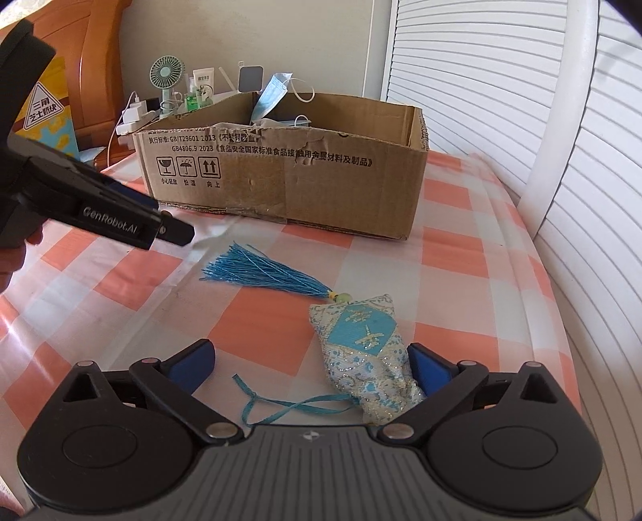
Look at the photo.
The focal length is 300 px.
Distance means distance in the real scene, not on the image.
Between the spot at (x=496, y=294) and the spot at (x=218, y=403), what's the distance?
About 0.190 metres
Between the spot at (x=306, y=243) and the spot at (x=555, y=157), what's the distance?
About 0.302 metres
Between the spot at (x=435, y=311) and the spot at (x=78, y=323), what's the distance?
About 0.234 metres
